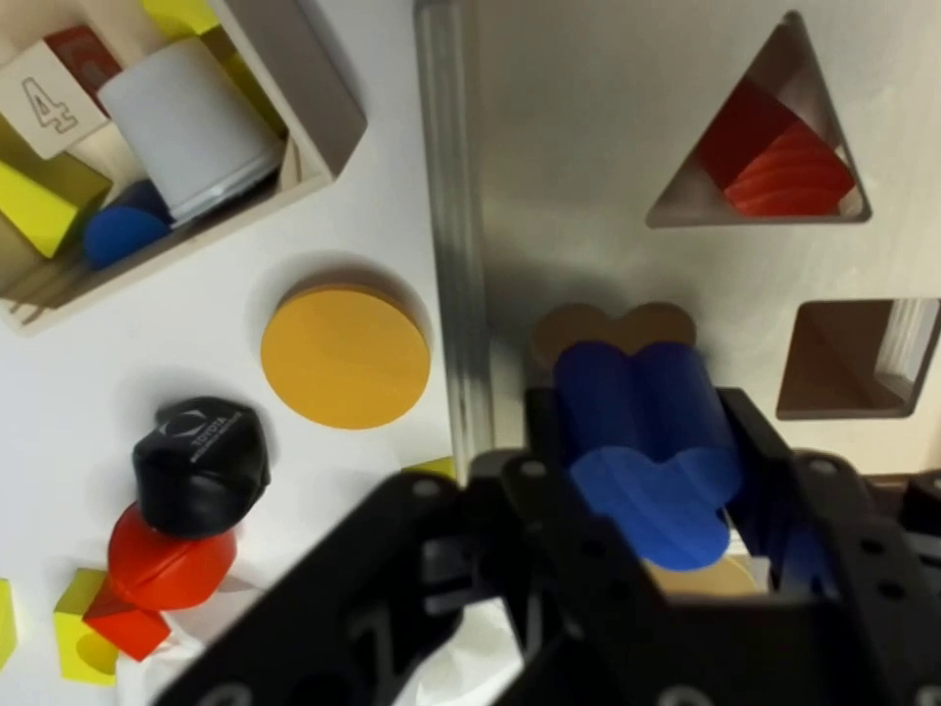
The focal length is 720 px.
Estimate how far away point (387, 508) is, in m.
0.113
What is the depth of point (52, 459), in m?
0.356
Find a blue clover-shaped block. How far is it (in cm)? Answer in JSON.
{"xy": [649, 439], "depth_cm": 14.2}
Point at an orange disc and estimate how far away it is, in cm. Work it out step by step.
Location: (344, 354)
Opposite edges: (262, 357), (428, 357)
Span in pixels = 428 − 262 = 166 px
Actual span ≈ 6.9 cm
Depth = focal length × actual span / span in pixels = 720 × 6.9 / 166 = 29.9 cm
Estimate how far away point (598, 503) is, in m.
0.141
